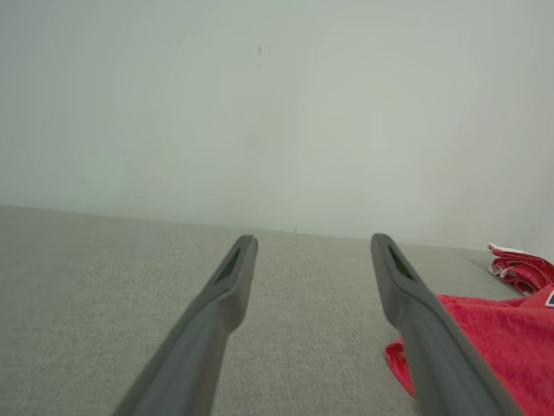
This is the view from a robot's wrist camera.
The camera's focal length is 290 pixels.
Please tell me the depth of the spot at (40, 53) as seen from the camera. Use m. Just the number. 0.428
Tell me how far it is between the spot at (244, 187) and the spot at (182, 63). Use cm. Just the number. 23.9
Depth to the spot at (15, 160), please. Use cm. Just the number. 48.6
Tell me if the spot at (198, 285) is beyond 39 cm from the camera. No
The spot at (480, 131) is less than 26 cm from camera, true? No
